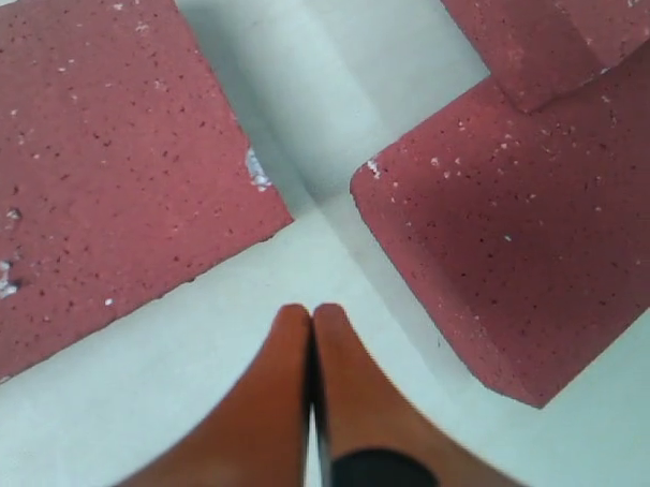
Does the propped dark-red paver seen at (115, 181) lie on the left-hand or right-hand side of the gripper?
left
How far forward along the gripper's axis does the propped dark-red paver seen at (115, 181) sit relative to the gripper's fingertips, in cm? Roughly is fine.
8 cm
